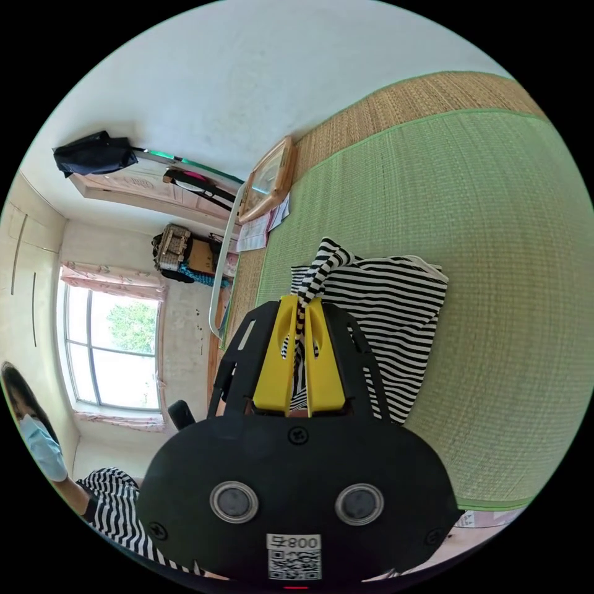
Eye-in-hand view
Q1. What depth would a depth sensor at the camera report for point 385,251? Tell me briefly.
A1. Point 385,251 is at a depth of 12.8 inches.

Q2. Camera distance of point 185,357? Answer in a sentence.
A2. In this image, the depth of point 185,357 is roughly 114.0 inches.

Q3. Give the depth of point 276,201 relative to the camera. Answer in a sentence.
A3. From the viewpoint of this photo, point 276,201 is 26.3 inches away.

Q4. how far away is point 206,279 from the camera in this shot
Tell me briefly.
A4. By my estimate, point 206,279 is 99.0 inches from the camera.

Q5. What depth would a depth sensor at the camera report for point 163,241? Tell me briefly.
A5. Measured from the camera, point 163,241 is 72.0 inches away.

